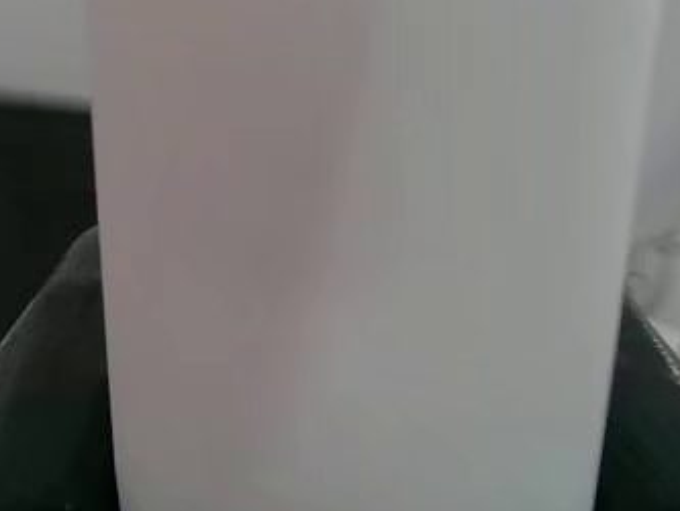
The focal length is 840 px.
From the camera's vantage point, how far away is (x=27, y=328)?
2.60 inches

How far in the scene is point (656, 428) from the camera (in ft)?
0.211

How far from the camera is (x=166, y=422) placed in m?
0.057

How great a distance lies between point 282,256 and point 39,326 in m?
0.022

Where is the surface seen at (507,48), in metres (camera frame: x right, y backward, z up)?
(0.011, -0.056, 0.014)

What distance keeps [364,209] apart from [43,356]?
0.027 meters

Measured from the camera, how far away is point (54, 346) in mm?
64

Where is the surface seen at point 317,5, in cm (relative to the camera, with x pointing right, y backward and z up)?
(-0.1, -5.6, 1.7)

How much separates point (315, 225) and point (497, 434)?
18 millimetres

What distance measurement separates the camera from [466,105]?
57 mm

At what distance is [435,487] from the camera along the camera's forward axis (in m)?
0.058

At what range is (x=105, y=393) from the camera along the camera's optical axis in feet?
0.201

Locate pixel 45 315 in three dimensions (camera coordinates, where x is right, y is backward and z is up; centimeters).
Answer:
(-2.4, -6.6, -0.5)

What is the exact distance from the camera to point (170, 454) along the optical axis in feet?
0.187

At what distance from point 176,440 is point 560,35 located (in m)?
0.037

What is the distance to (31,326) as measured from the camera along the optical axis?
0.217ft
